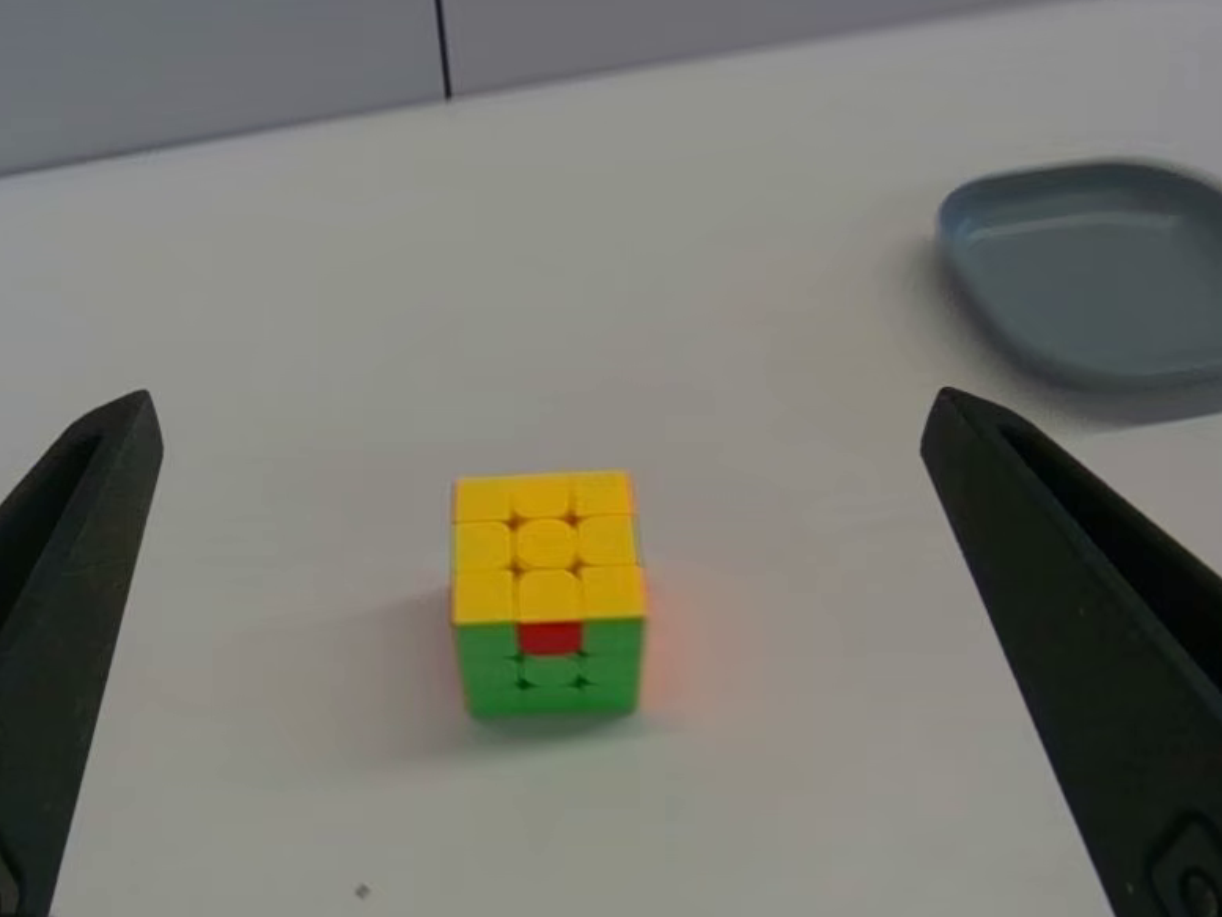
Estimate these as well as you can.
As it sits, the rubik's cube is 58 mm tall.
